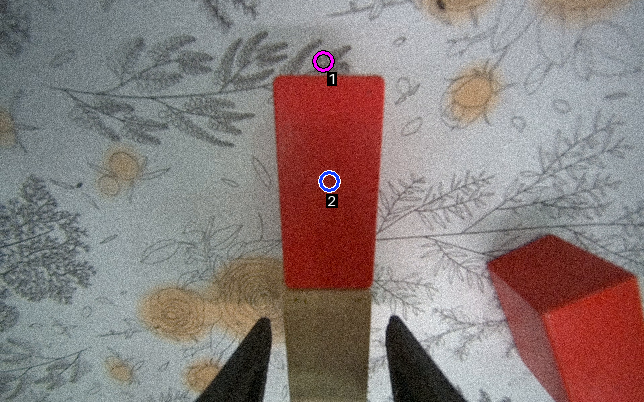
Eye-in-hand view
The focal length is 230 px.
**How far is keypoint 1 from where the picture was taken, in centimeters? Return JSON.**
{"result_cm": 8.1}

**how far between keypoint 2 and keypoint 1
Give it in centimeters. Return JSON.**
{"result_cm": 4.5}

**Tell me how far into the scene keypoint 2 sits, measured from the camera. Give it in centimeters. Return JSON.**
{"result_cm": 6.3}

